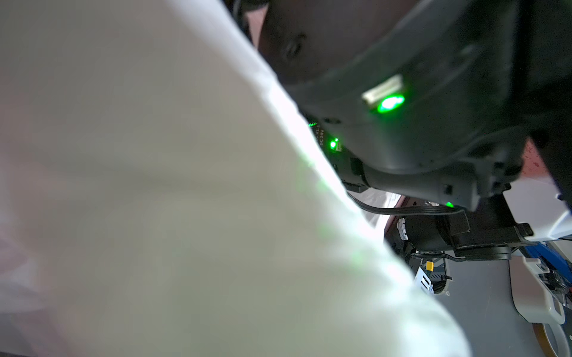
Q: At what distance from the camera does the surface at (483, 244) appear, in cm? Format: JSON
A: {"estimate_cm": 22.1}
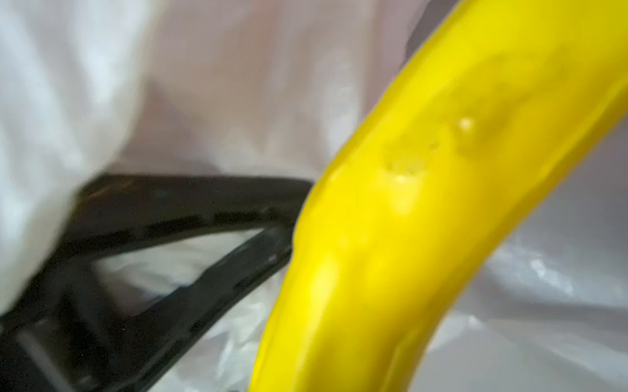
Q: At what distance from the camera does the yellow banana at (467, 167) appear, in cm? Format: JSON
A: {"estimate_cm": 5.9}
